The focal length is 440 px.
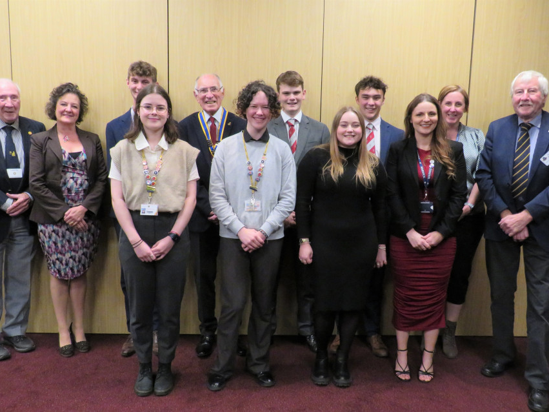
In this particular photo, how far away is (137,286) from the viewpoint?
8.36ft

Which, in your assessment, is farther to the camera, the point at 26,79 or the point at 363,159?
the point at 26,79

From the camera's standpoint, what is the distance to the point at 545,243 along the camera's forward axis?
2.71 metres

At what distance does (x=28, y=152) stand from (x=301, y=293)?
2.23 m

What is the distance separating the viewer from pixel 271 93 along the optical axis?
2615mm

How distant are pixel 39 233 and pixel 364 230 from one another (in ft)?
7.35

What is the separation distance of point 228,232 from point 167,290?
489 mm

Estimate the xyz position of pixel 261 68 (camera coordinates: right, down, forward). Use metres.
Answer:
(-0.10, -1.06, 3.43)

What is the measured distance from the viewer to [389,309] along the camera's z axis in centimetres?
365

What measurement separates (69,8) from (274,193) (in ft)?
7.23

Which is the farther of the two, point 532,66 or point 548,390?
point 532,66

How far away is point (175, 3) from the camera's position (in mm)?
3350

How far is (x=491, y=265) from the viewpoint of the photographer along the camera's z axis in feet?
9.82

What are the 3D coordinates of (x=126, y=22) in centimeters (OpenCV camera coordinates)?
(-112, -138, 335)

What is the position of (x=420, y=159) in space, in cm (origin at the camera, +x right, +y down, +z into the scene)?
(92, -29, 281)

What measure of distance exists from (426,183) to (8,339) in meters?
3.20

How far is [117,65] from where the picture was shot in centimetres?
338

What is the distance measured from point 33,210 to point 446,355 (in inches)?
124

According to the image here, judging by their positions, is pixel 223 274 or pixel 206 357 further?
pixel 206 357

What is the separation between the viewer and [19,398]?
261 cm

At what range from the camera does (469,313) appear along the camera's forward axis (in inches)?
146
